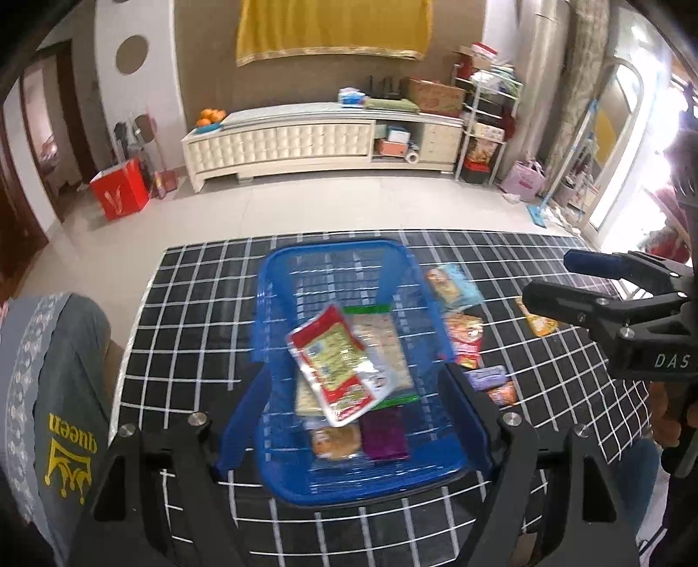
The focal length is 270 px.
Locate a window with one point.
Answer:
(619, 148)

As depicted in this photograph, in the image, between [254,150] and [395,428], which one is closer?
[395,428]

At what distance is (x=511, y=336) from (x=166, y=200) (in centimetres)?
195.8

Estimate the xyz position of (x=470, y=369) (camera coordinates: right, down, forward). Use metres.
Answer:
(0.172, 0.113, 0.353)

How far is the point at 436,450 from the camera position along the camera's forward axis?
0.230m

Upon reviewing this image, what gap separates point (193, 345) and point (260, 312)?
19.8 cm

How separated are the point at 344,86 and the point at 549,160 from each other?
1.591 metres

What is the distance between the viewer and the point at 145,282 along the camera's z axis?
3.242ft

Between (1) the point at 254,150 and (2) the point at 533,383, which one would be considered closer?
(2) the point at 533,383

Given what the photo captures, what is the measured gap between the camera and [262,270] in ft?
0.914

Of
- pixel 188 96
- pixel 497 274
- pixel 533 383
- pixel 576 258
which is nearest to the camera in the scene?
pixel 576 258

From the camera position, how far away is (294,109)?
1.277 m

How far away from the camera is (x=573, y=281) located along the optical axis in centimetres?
48.5

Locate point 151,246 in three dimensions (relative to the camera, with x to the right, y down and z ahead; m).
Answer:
(-1.099, -0.250, 1.139)

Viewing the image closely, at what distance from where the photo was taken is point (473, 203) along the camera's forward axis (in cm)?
147.7

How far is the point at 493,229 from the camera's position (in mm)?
1338

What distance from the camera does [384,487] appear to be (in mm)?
156

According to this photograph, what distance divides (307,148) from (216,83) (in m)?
0.853
